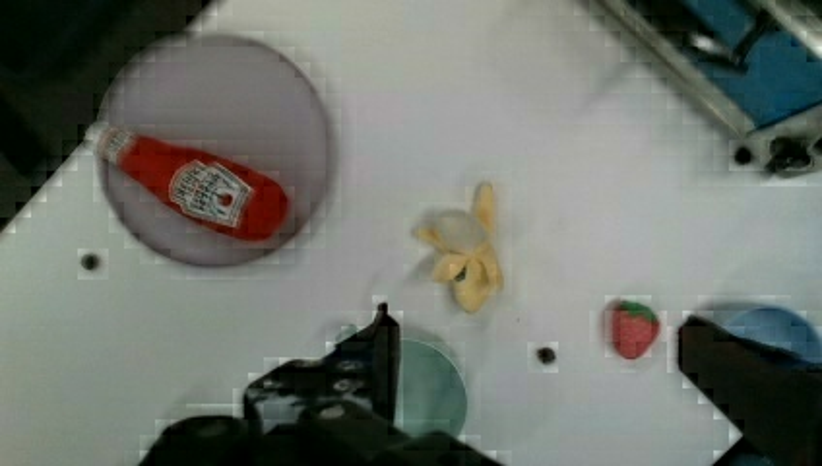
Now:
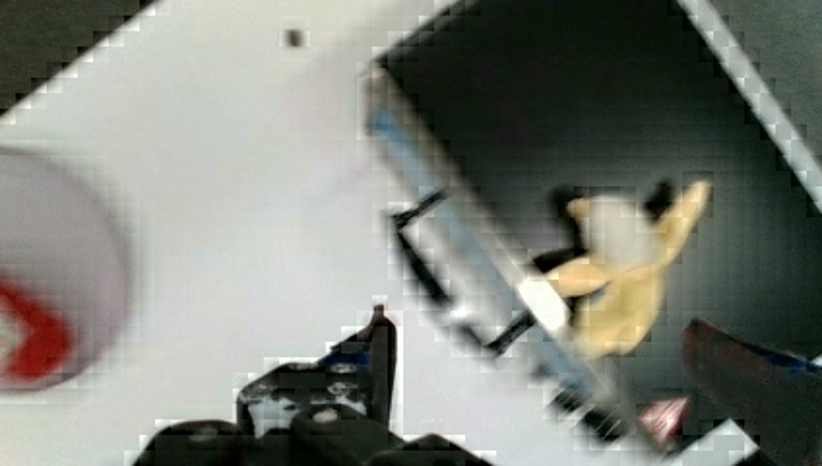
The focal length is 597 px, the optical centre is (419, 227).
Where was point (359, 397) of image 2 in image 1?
on the gripper
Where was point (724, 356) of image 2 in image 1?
on the gripper
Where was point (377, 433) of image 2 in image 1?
on the gripper
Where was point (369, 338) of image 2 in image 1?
on the gripper
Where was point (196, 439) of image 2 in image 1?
on the gripper
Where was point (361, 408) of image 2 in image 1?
on the gripper
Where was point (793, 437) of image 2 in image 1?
on the gripper
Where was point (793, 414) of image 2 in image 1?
on the gripper
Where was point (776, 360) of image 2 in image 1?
on the gripper
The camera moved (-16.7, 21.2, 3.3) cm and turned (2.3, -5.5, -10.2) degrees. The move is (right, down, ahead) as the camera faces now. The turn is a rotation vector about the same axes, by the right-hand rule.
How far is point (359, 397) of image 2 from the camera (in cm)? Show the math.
Same point in image 1: it moves with the camera, so can't triangulate
Depth by eye ≈ 11.3 cm
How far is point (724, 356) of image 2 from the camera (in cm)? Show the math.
Same point in image 1: it moves with the camera, so can't triangulate
Depth by eye ≈ 15.1 cm
